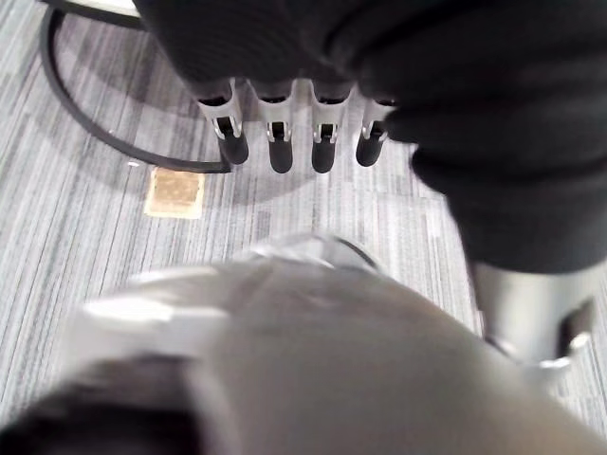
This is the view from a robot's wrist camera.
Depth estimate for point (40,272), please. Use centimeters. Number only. 53
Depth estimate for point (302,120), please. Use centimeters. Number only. 76
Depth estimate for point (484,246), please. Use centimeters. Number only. 9
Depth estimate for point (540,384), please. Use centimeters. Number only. 12
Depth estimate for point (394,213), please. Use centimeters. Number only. 74
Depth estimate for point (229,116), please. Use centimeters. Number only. 12
